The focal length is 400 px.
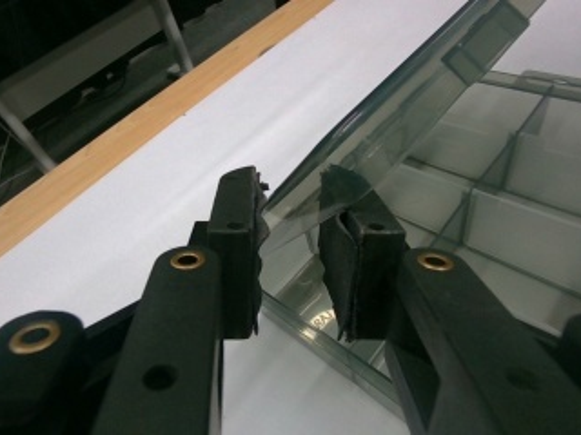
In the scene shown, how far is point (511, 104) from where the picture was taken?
0.811ft

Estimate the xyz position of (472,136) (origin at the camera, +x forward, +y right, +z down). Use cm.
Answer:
(22.5, 10.0, -4.5)

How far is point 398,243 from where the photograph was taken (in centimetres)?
7.7

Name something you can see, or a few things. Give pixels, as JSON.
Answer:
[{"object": "lid", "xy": [405, 100]}]

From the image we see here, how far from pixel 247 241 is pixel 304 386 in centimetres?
13.0

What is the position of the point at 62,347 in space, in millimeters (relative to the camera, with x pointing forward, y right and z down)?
(52, -32, 18)

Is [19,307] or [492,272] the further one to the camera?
[19,307]

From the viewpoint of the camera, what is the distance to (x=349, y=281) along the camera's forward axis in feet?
0.26

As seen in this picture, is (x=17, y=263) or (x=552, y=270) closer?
(x=552, y=270)

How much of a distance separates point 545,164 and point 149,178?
10.37 inches

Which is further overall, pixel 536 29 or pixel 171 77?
pixel 171 77

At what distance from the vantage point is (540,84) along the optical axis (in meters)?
0.23

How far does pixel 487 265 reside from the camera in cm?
20.6

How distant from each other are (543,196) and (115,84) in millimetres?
2176

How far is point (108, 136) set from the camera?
403 mm

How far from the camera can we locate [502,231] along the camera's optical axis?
19.1 centimetres

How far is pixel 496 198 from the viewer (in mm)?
181

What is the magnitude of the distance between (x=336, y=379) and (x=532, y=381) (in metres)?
0.15
